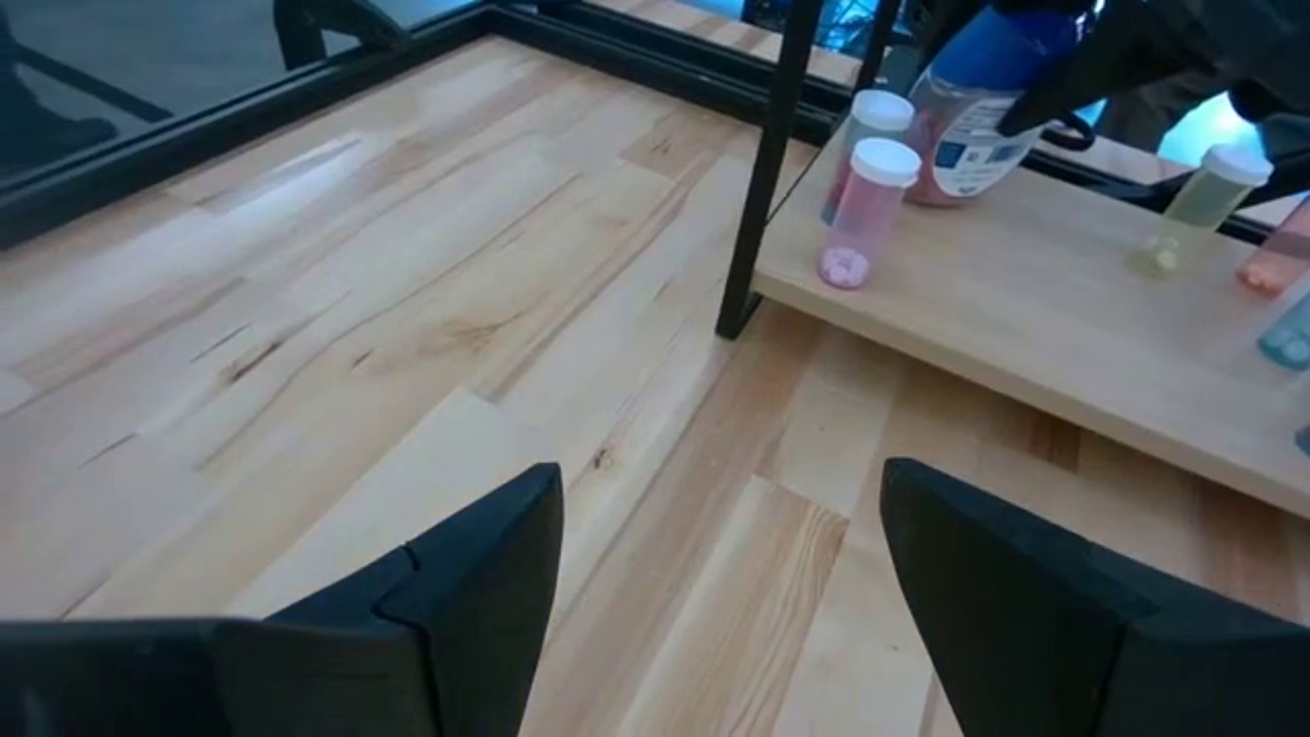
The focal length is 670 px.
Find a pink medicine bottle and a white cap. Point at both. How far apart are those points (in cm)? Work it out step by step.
Pink medicine bottle: at (1276, 267), depth ~ 33.5 cm
White cap: at (885, 160), depth ~ 25.9 cm
Gap across the image ~ 22.8 cm
Depth gap = 33.5 - 25.9 = 7.6 cm
Distance = sqrt(gap across the image**2 + depth gap**2) = sqrt(22.8**2 + 7.6**2) = 24.0 cm
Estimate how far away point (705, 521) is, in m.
0.262
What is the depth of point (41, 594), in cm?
21.3
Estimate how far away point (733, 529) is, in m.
0.261
